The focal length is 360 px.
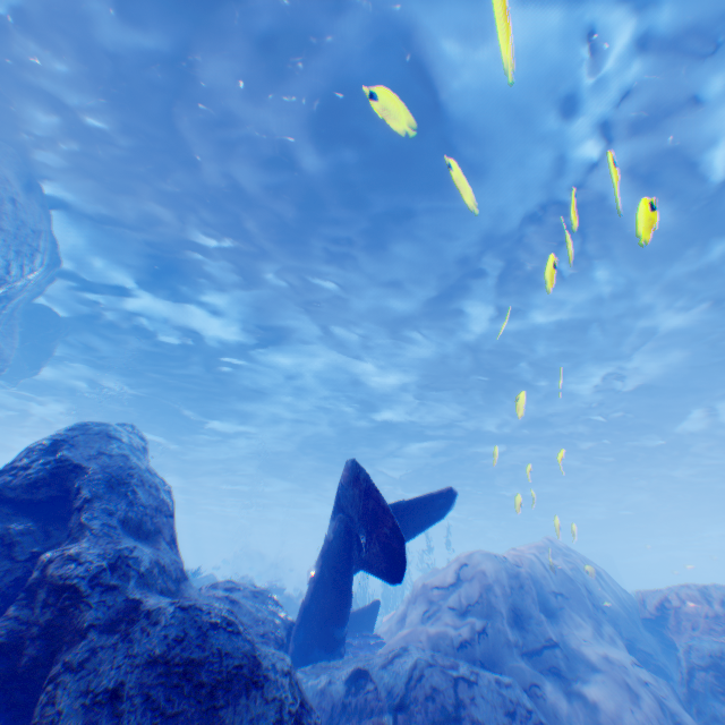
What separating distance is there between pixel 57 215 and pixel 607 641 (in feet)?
68.2

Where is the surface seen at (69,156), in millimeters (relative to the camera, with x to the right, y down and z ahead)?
(-8652, -6075, 10711)

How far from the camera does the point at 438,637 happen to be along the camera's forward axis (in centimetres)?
824

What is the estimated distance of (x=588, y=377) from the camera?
18.3 m

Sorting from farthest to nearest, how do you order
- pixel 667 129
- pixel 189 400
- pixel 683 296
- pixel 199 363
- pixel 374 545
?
pixel 189 400, pixel 199 363, pixel 683 296, pixel 667 129, pixel 374 545

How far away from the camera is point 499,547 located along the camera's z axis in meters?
60.5

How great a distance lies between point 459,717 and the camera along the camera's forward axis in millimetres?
5715

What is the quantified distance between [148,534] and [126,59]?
10.6 m

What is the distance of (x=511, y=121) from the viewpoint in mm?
9234

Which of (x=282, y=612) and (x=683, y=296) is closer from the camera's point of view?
(x=282, y=612)

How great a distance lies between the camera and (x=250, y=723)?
303 cm

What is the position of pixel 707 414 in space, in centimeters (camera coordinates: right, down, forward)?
(1951, 291, 2050)

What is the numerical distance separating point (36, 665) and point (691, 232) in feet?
56.3

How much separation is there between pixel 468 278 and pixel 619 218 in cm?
478

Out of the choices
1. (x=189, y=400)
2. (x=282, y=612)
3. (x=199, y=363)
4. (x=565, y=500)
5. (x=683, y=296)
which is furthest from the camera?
(x=565, y=500)

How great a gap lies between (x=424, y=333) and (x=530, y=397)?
328 inches

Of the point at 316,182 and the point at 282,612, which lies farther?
the point at 316,182

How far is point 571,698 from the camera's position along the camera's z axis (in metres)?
7.12

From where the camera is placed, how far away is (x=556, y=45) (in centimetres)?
798

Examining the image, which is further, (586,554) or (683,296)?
(586,554)

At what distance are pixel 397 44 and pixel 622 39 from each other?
15.9 feet

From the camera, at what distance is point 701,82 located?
8328 millimetres

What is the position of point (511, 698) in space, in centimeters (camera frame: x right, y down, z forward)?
(258, 581, 627)
